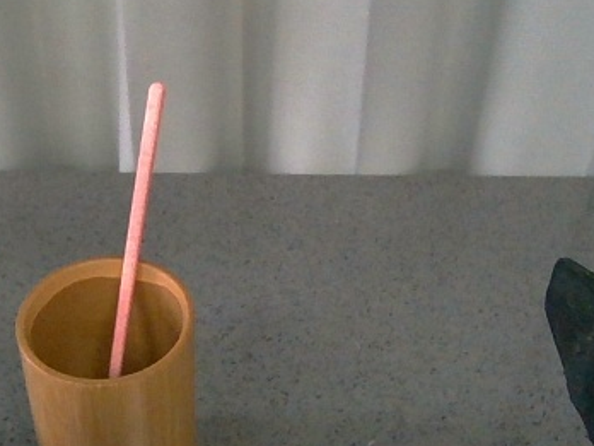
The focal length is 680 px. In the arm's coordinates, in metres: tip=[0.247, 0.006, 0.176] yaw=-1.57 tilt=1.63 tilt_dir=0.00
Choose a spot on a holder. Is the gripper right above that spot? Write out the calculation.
Holder: at (108, 424)
Where the gripper would land: below the picture
Gap right in the picture ≈ -0.052 m
Gap up in the picture ≈ 0.121 m
Picture right, in the arm's axes = (cos(yaw), sin(yaw)) = (cos(-1.57), sin(-1.57)) = (0.001, -1.000)
Picture up, in the arm's axes = (-sin(yaw), cos(yaw)) = (1.000, 0.001)
Move = gap right * picture right + gap up * picture up = -0.052 * (0.001, -1.000) + 0.121 * (1.000, 0.001) = (0.121, 0.052) m
Goal = tip + move = (0.247, 0.006) + (0.121, 0.052) = (0.368, 0.058) m
Distance to move = sqrt(0.121^2 + 0.052^2) = 0.132 m
Lined up (within 0.02 m)? 0.132 >= 0.02, so no
